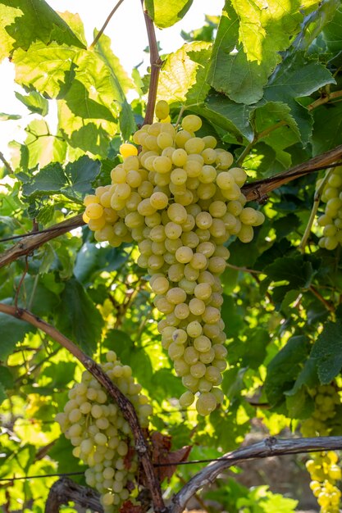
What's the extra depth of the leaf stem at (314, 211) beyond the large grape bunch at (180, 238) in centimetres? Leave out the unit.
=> 29.1
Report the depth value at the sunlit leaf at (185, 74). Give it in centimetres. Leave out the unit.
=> 98.3
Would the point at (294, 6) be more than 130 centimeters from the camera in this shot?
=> no
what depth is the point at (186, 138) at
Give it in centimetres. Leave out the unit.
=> 89.5
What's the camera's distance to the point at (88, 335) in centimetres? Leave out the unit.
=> 134.9
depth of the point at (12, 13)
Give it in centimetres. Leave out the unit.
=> 100.1
